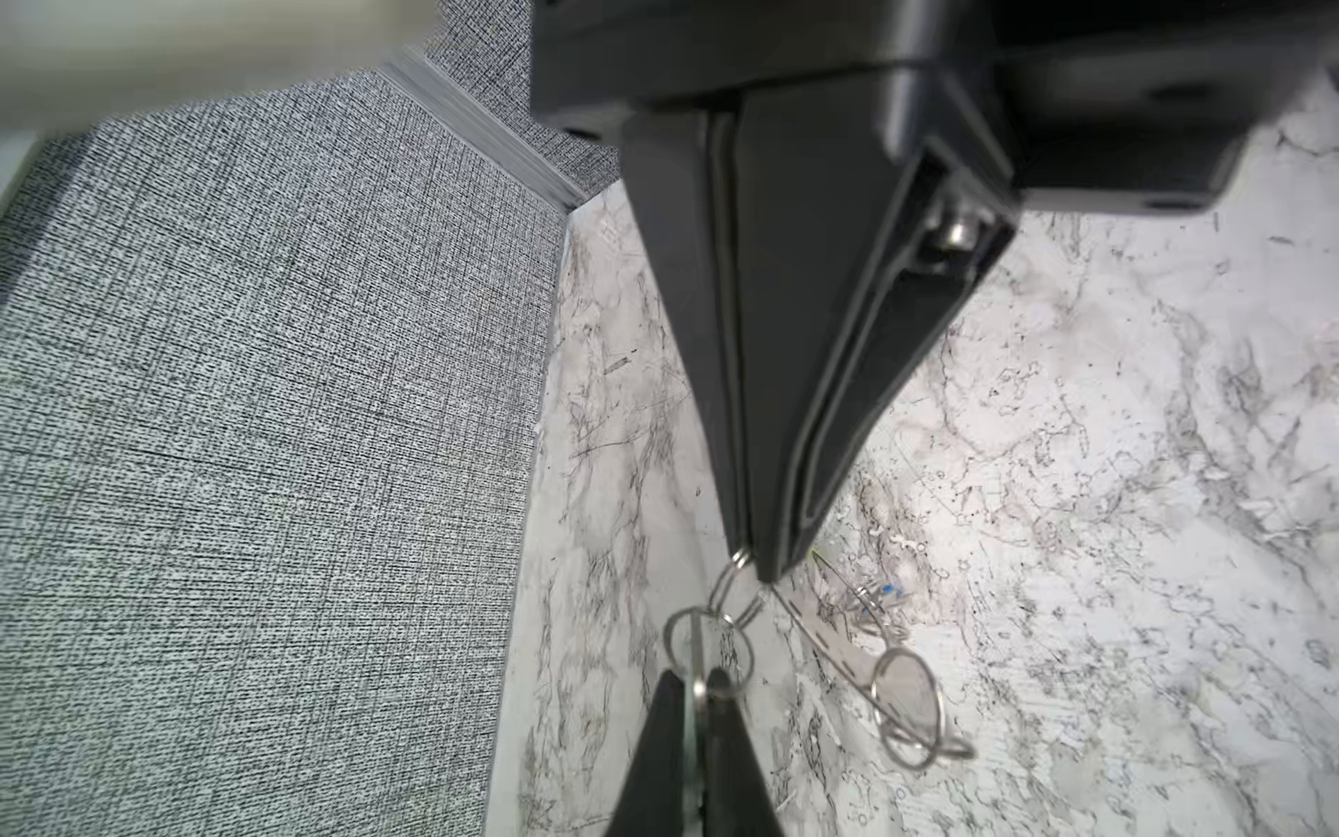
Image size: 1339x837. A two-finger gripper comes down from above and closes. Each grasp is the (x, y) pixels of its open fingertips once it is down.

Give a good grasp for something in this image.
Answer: [[861, 722], [941, 651]]

